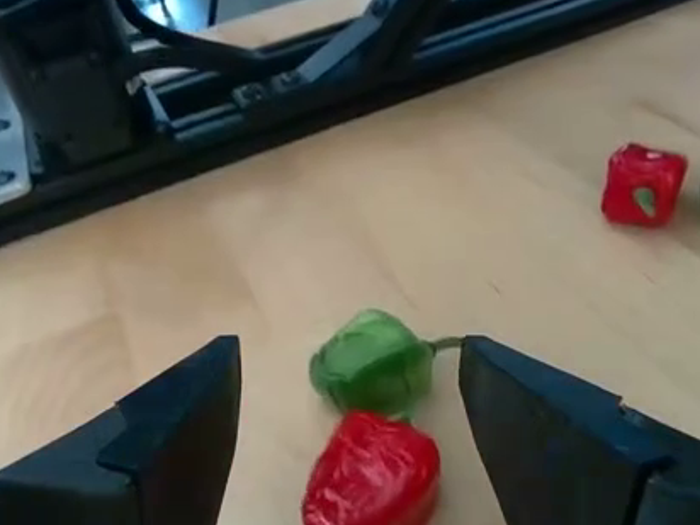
What depth does the camera see the red berry at pixel 372,488 at? Tell me briefly.

Maybe 11 centimetres.

What depth does the camera see pixel 152,67 at? Tell me briefly.

Maybe 23 centimetres.

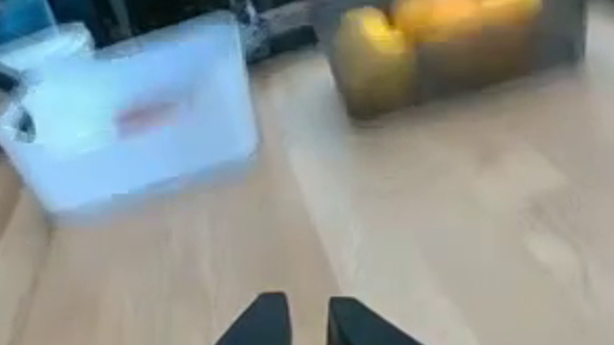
What depth does the camera see the lemon tray at pixel 457,24 at? Tell me briefly.

Maybe 50 centimetres.

What depth does the camera see pixel 497,34 at? Tell me briefly.

Maybe 50 centimetres.

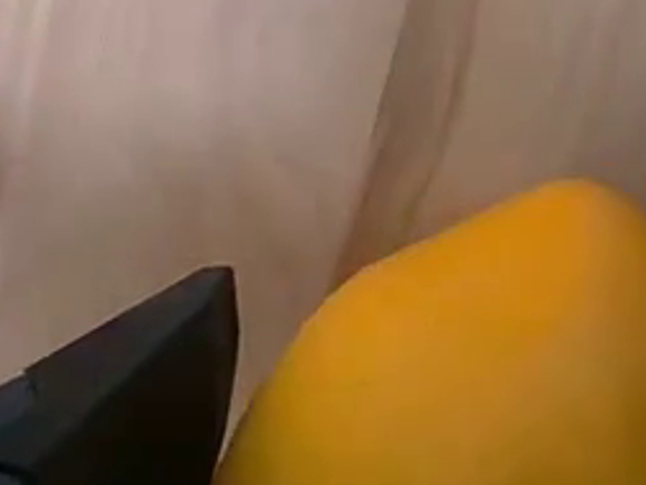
What depth does the camera see pixel 62,368 at? Tell me briefly.

Maybe 8 centimetres.

What depth does the camera see pixel 383,165 at? Tell me briefly.

Maybe 11 centimetres.

